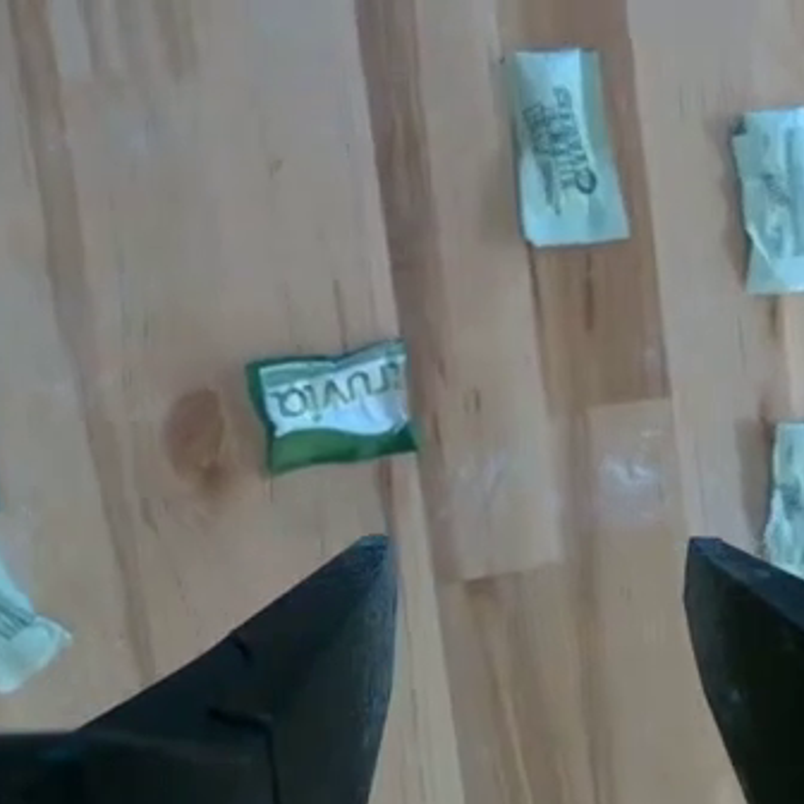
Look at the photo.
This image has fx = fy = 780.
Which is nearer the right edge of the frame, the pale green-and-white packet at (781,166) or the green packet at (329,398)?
The pale green-and-white packet.
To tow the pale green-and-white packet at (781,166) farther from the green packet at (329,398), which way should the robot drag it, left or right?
Right.
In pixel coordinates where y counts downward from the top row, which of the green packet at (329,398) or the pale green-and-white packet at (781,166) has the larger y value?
The green packet.
